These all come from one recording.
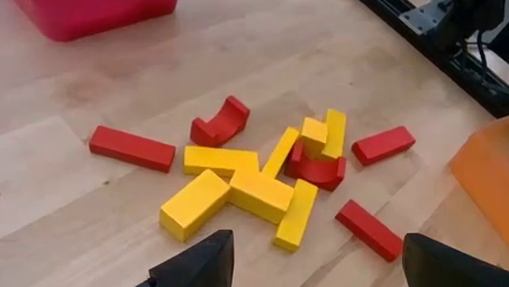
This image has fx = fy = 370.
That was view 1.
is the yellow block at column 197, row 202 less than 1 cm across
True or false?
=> false
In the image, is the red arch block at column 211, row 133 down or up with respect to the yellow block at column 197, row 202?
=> up
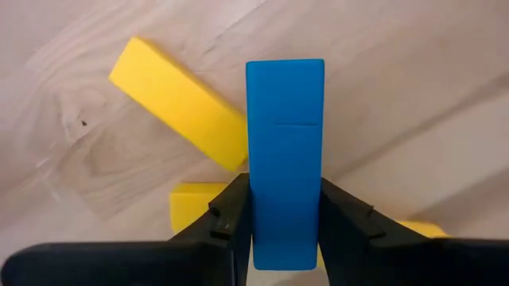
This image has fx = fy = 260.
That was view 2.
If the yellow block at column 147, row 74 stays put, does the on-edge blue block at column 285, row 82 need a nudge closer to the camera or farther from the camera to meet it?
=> farther
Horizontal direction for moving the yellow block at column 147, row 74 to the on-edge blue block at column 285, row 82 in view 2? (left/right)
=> right
